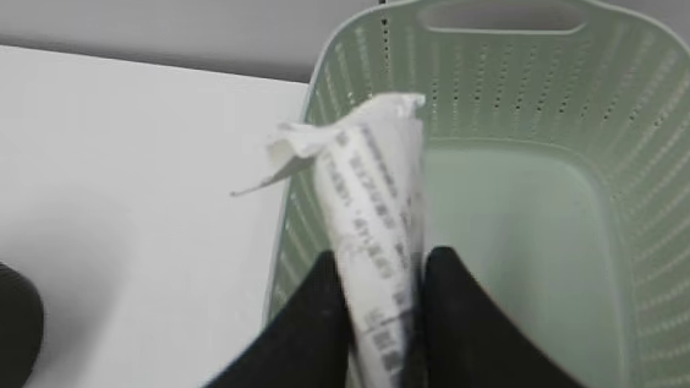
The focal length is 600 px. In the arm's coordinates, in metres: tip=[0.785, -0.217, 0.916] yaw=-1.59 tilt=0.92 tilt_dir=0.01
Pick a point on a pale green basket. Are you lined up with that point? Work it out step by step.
Pale green basket: at (685, 207)
Going straight down, the gripper lands at: (387, 296)
Gap right in the image ≈ 0.117 m
Gap up in the image ≈ 0.063 m
Image right, in the arm's axes = (cos(yaw), sin(yaw)) = (cos(-1.59), sin(-1.59)) = (-0.019, -1.000)
Image up, in the arm's axes = (-sin(yaw), cos(yaw)) = (1.000, -0.019)
Move = gap right · image right + gap up · image up = 0.117 · (-0.019, -1.000) + 0.063 · (1.000, -0.019) = (0.061, -0.118) m
New position = tip + move = (0.785, -0.217) + (0.061, -0.118) = (0.846, -0.335) m
Length of the move = √(0.061² + (-0.118)²) = 0.133 m
Lined up (within 0.02 m)? 0.133 ≥ 0.02, so no
